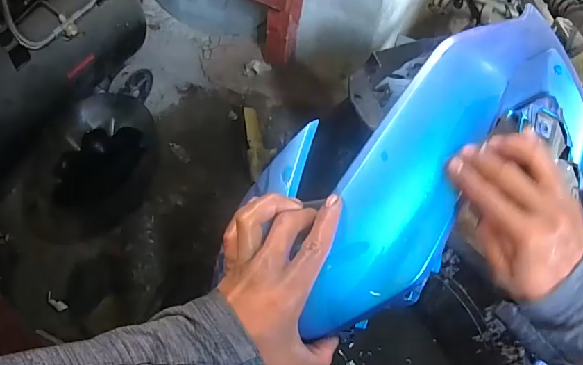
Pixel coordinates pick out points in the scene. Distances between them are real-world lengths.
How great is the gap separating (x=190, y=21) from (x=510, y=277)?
3.248 ft

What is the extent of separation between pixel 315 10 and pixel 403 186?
65.4cm

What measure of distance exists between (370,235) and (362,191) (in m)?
0.03

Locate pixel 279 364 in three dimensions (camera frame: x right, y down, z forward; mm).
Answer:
(-10, 129, 285)

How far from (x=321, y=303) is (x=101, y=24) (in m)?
0.68

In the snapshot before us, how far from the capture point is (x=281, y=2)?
2.501 feet

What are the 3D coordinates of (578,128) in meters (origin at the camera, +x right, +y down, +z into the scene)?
(0.288, -0.059, 0.361)

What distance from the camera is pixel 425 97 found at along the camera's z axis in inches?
12.64

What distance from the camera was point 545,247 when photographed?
0.24 metres

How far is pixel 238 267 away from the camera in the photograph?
0.30 meters

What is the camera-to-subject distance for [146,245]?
0.68m

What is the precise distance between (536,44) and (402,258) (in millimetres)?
252

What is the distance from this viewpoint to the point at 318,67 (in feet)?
2.99

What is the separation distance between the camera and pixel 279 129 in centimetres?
91.9

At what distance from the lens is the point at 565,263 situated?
0.24 metres

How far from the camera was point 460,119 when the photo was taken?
1.033 feet

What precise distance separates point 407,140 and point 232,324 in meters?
0.18

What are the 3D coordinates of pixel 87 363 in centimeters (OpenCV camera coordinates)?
(-12.8, 10.7, 22.3)
